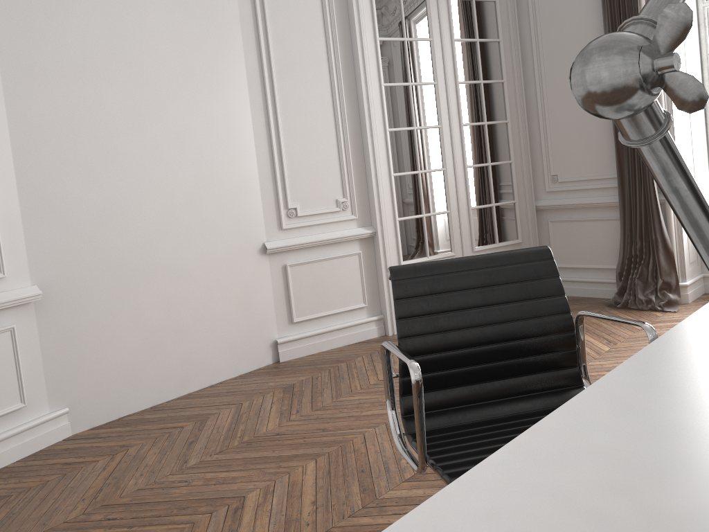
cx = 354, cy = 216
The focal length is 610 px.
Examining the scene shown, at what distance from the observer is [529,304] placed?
167 centimetres

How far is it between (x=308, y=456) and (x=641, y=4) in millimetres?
3825

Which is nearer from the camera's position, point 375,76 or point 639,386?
point 639,386

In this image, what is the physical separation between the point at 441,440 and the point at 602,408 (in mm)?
562

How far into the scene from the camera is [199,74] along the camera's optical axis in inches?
150

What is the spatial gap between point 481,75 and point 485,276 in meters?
3.56

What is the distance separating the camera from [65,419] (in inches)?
126

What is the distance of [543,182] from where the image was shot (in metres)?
5.21

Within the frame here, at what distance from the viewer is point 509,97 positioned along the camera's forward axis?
5084 mm

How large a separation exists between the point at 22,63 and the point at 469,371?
2.75m

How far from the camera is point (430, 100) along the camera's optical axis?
470cm

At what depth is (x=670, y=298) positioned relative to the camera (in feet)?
14.2

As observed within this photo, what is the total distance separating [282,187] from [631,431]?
343cm

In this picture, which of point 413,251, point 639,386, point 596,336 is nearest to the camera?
point 639,386

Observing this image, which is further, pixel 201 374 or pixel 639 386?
pixel 201 374

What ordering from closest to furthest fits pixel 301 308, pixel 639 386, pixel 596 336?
pixel 639 386 < pixel 596 336 < pixel 301 308

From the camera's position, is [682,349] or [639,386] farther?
[682,349]

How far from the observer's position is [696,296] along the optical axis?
4.59 m

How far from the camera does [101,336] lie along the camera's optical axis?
11.0ft

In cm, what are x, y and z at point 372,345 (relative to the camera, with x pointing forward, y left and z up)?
(430, -12, -91)

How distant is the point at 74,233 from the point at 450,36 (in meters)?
3.11

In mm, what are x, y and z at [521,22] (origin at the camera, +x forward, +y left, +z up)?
(5179, -1415, 1639)

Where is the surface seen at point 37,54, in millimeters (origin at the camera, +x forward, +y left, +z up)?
(3166, 1639, 837)
